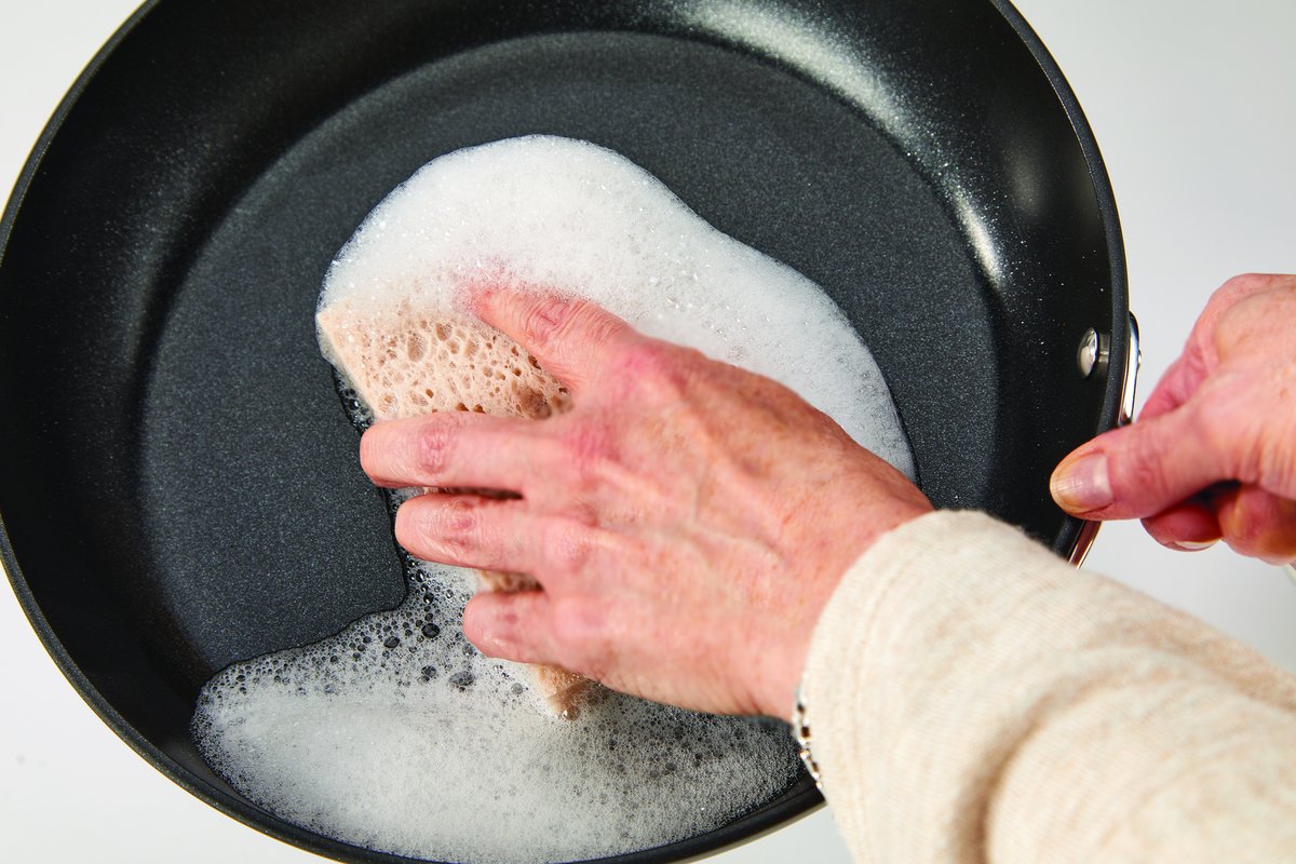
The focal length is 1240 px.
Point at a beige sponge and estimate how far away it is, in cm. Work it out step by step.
Position in the image: (448, 382)
Endpoints: (397, 305), (596, 689)
Apparent span = √((596 - 397)² + (689 - 305)²) = 433 px
Actual span ≈ 11.0 cm
Distance = focal length × actual span / apparent span = 1240 × 11.0 / 433 = 31.5 cm
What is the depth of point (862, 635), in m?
0.219
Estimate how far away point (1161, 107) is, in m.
0.395
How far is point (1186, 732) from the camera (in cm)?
19.6
